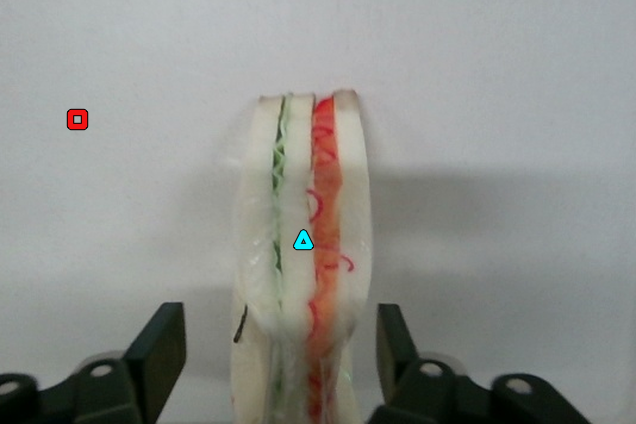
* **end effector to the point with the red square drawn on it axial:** 7 cm
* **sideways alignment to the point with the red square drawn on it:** left 10 cm
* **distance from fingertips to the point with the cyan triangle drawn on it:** 3 cm
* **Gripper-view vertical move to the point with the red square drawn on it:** up
